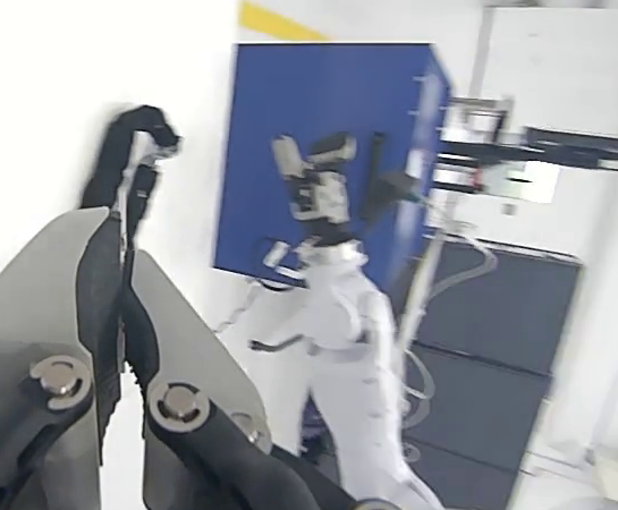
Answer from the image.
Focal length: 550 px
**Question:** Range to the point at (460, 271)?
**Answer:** 4.13 meters.

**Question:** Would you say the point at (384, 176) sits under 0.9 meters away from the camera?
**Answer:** Yes.

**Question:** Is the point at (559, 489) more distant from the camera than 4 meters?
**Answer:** Yes.

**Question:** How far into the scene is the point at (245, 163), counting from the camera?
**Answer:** 0.97 meters.

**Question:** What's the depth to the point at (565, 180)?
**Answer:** 6.41 meters.

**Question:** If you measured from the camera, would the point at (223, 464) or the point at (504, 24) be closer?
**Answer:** The point at (223, 464).

